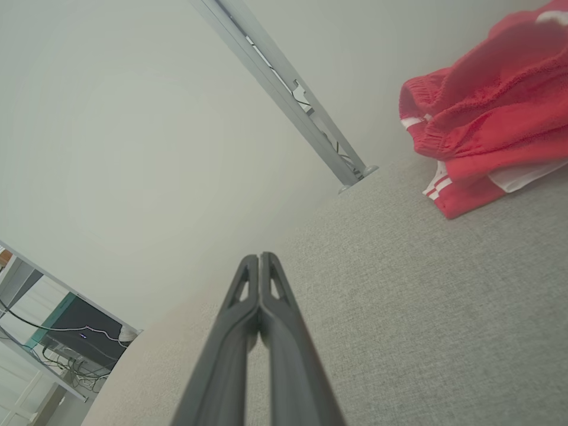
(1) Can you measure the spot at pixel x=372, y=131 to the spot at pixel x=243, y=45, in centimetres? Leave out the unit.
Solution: 32.6
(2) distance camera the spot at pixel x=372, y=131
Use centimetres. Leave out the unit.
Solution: 67.8
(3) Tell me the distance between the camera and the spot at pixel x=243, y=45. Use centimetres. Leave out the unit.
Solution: 59.3
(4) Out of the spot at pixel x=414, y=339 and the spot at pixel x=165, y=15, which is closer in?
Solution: spot at pixel x=414, y=339
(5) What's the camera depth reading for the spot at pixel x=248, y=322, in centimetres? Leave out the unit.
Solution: 7.3
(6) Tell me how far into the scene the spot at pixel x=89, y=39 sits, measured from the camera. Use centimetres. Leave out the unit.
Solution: 57.4
